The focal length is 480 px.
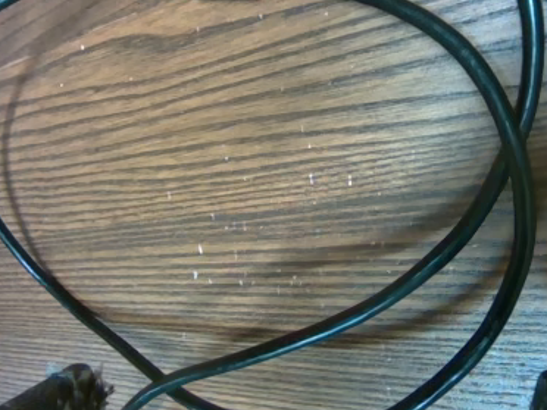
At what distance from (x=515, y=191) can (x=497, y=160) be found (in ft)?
0.03

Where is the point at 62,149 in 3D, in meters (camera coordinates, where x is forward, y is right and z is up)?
(0.206, -0.086, 0.023)

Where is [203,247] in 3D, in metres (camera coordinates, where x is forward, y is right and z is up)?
(0.176, -0.025, -0.016)

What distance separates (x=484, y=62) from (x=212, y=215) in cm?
10.1

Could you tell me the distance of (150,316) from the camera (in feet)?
0.65

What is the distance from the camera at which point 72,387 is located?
8.6cm

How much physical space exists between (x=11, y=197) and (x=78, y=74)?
0.08 meters

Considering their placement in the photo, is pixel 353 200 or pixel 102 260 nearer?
pixel 353 200

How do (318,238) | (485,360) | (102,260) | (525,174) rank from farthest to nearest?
(102,260) > (318,238) > (485,360) > (525,174)

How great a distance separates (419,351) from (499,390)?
2.4 centimetres

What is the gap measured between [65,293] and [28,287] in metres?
0.03

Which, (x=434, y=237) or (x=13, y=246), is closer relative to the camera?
(x=434, y=237)

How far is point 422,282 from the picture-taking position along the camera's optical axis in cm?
12.2

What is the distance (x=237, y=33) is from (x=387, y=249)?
81 millimetres

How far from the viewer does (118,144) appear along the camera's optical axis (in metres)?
0.19

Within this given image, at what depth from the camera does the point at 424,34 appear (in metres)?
0.12

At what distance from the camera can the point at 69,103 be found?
19.8 centimetres

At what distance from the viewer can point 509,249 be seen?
4.73 inches

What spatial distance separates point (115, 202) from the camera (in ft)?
0.64

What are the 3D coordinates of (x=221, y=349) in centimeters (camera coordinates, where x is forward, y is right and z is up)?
(18.1, -1.9, -5.4)

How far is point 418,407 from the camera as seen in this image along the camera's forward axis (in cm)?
12.2

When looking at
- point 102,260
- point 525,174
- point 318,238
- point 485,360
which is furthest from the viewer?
point 102,260

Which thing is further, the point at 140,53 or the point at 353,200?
the point at 140,53
